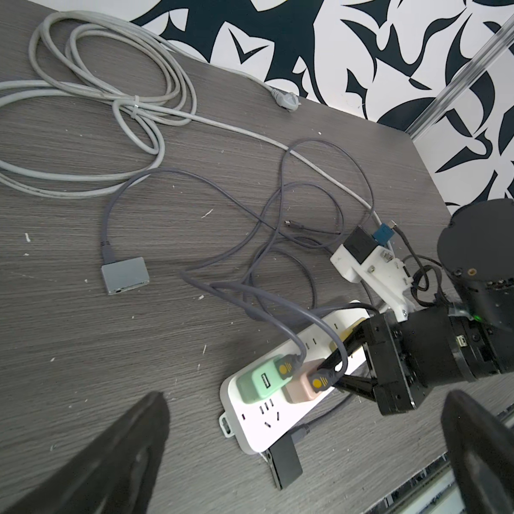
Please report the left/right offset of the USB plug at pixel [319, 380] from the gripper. 1.9 centimeters to the right
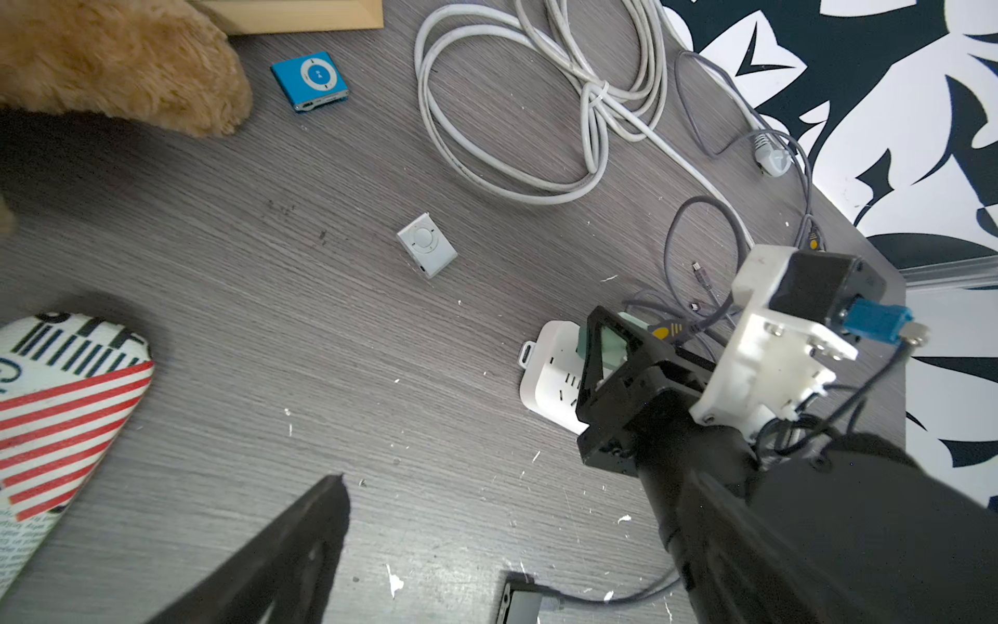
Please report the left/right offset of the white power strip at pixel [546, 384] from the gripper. 2.9 centimeters to the right
